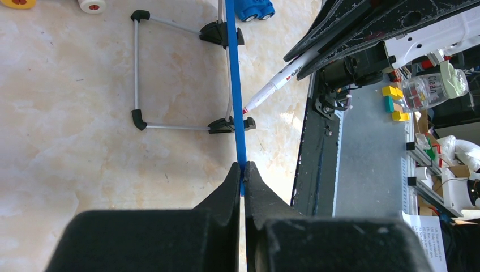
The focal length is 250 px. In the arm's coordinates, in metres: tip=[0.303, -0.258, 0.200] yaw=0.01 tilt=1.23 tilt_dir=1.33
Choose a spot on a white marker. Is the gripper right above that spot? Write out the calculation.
White marker: pixel (290, 70)
Where the gripper would land: (154, 186)
Offset right in the picture ≈ 0.036 m
Offset up in the picture ≈ 0.075 m
Picture right, in the arm's axes = (cos(yaw), sin(yaw)) = (cos(0.01), sin(0.01)) = (1.000, 0.010)
Picture up, in the arm's axes = (-sin(yaw), cos(yaw)) = (-0.010, 1.000)
Move = offset right × picture right + offset up × picture up = 0.036 × (1.000, 0.010) + 0.075 × (-0.010, 1.000) = (0.035, 0.075) m
Target = tip + move = (0.303, -0.258) + (0.035, 0.075) = (0.338, -0.183) m
Length of the move = √(0.035² + 0.075²) = 0.083 m
Lined up (within 0.02 m)? 0.083 ≥ 0.02, so no
